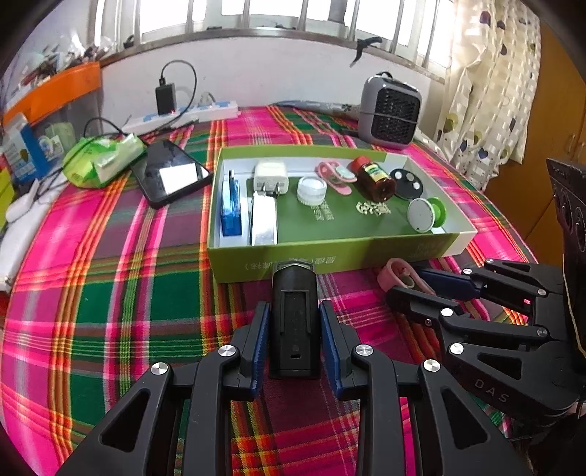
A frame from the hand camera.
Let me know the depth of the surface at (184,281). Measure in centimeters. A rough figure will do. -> Somewhere near 15 cm.
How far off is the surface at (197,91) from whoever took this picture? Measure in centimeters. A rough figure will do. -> 42 cm.
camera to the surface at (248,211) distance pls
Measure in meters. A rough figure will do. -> Maybe 0.20 m.
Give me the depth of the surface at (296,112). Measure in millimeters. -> Looks like 462 mm.
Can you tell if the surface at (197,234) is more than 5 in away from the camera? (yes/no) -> yes
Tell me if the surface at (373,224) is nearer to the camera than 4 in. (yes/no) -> no
